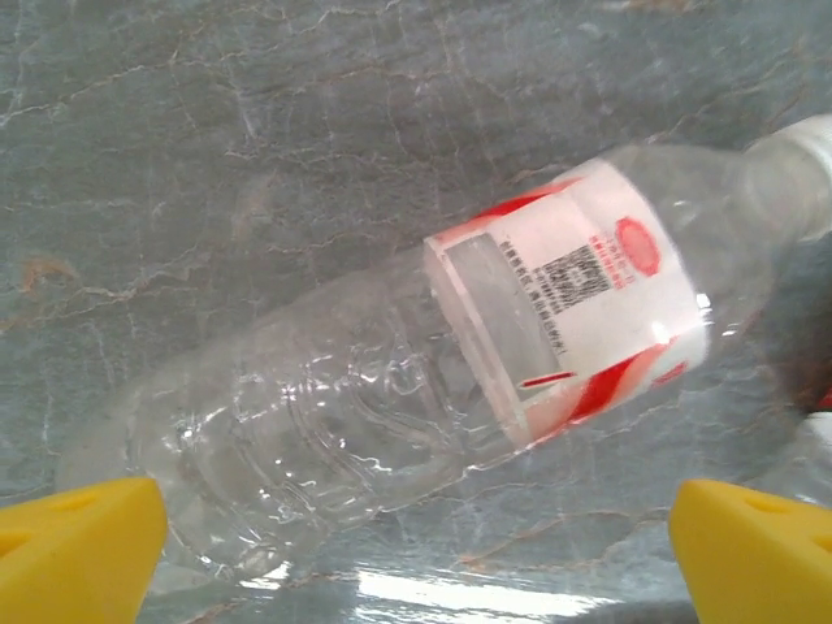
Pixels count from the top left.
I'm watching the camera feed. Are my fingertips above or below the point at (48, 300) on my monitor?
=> below
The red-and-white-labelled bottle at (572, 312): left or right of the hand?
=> right
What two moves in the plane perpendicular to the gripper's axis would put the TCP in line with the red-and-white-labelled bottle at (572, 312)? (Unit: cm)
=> right by 3.4; up by 2.3
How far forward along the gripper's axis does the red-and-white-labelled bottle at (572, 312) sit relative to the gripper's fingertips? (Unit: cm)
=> 3.3
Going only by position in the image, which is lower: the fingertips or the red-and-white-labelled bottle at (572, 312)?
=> the fingertips
